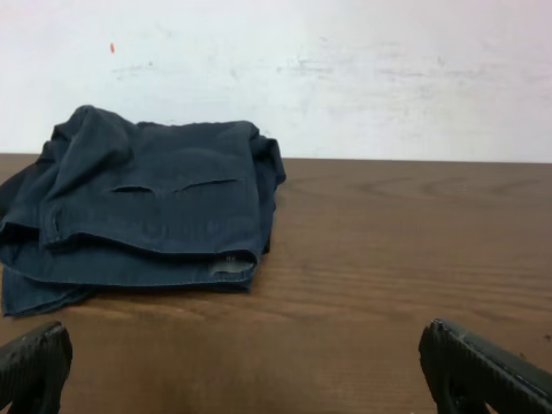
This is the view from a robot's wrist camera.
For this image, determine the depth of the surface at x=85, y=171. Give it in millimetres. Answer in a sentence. The surface at x=85, y=171 appears at a camera distance of 335 millimetres.
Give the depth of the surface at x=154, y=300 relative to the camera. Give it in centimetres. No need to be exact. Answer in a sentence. In this image, the depth of the surface at x=154, y=300 is roughly 33 centimetres.
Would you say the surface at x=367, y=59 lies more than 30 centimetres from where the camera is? yep
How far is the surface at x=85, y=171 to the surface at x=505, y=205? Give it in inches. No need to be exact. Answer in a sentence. The straight-line distance between the surface at x=85, y=171 and the surface at x=505, y=205 is 21 inches.
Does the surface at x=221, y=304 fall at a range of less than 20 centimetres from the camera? nope
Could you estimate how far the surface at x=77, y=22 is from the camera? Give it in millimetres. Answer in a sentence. Measured from the camera, the surface at x=77, y=22 is 500 millimetres away.
